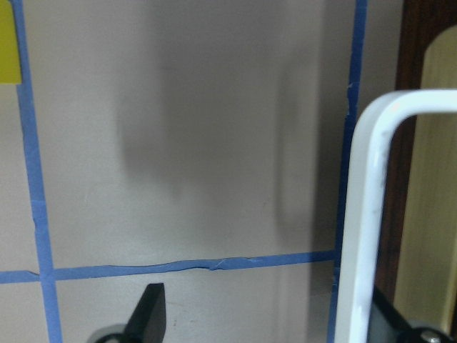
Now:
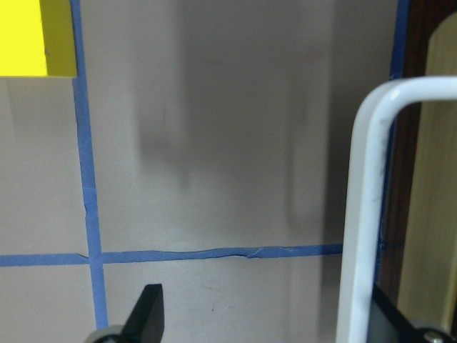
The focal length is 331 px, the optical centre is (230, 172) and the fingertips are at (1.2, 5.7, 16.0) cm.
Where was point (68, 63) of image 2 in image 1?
[11, 69]
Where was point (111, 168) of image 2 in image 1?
[61, 179]
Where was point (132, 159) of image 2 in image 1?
[84, 170]
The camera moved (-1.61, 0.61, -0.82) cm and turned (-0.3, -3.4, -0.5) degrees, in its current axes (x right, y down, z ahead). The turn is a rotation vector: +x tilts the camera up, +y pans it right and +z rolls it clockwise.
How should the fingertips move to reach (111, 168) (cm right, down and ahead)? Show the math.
Same point in image 1: (61, 179)
Lens distortion: small
Corrected for the turn = (61, 179) rotated by (0.3, 3.4, 0.5) degrees = (85, 176)
Parallax in x = 85 - 111 = -26 px
Pixels from centre = 85 - 230 = -145 px
Depth = (focal length × move right - pixels from centre × move ahead) / parallax = (331 × (-1.61) - (-145) × (-0.82)) / (-26) = (-532.91 - 118.9) / (-26) = -651.81 / (-26) = 25.1 cm
Right of the camera = (x - centre x) × depth / focal length = (111 - 230) × 25.1 / 331 = -9.0 cm
Down from the camera = (y - centre y) × depth / focal length = (168 - 172) × 25.1 / 331 = -0.3 cm
Offset = (right, down, depth) - fingertips = (-9.0, -0.3, 25.1) - (1.2, 5.7, 16.0) = (-10.2, -6.0, 9.1) cm
Would the fingertips close on that exact spot? no
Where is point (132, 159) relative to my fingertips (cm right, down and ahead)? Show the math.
Same point in image 1: (84, 170)
Lens distortion: small
Corrected for the turn = (84, 170) rotated by (0.3, 3.4, 0.5) degrees = (107, 167)
Parallax in x = 107 - 132 = -25 px
Pixels from centre = 107 - 230 = -123 px
Depth = (focal length × move right - pixels from centre × move ahead) / parallax = (331 × (-1.61) - (-123) × (-0.82)) / (-25) = (-532.91 - 100.86) / (-25) = -633.77 / (-25) = 25.4 cm
Right of the camera = (x - centre x) × depth / focal length = (132 - 230) × 25.4 / 331 = -7.5 cm
Down from the camera = (y - centre y) × depth / focal length = (159 - 172) × 25.4 / 331 = -1.0 cm
Offset = (right, down, depth) - fingertips = (-7.5, -1.0, 25.4) - (1.2, 5.7, 16.0) = (-8.7, -6.7, 9.4) cm
Would the fingertips close on that exact spot? no
